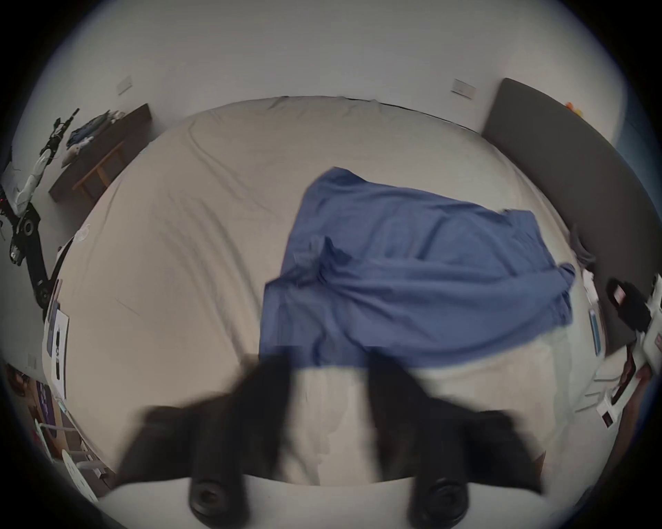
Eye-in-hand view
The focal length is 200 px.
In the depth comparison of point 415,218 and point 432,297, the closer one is point 432,297.
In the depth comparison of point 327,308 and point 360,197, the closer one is point 327,308.
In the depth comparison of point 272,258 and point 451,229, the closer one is point 272,258.
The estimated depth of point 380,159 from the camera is 17.1 in.
